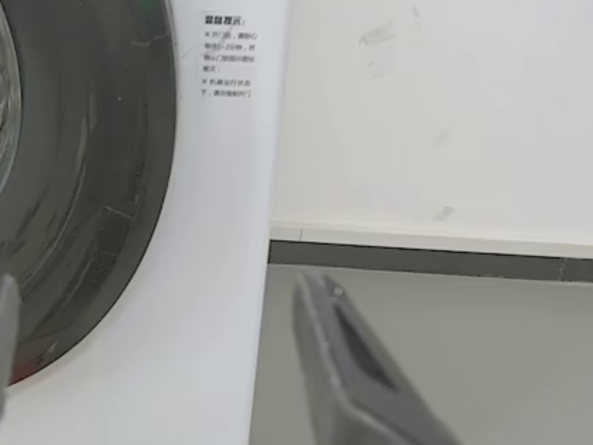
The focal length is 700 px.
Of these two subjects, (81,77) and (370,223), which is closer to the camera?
(81,77)

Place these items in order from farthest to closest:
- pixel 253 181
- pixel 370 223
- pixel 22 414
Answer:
pixel 370 223, pixel 22 414, pixel 253 181

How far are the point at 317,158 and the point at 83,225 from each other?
2.299 feet

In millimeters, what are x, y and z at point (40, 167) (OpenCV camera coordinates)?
(-155, -35, 410)

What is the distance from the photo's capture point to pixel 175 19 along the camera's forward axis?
395 millimetres

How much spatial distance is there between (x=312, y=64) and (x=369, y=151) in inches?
6.23

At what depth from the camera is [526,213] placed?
115.2 centimetres

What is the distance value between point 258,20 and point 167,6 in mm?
56

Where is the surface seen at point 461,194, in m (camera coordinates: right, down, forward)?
(0.237, -0.041, 1.130)

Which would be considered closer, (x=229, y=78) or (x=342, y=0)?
(x=229, y=78)

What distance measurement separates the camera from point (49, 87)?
1.275 ft

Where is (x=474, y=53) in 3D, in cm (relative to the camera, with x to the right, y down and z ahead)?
(23.1, -22.7, 103.2)

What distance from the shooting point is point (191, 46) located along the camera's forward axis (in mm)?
402

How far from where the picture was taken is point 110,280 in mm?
428

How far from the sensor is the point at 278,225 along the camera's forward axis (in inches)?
44.53

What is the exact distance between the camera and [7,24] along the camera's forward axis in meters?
0.380

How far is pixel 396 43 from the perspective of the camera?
3.345ft

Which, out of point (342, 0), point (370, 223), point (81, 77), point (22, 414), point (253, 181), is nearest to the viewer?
point (81, 77)

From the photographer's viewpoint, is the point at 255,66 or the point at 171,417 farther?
the point at 171,417

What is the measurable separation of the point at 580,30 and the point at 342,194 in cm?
37.5

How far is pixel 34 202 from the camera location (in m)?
0.420

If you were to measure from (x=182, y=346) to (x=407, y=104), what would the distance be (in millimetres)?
656

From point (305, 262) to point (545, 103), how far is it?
0.407 metres
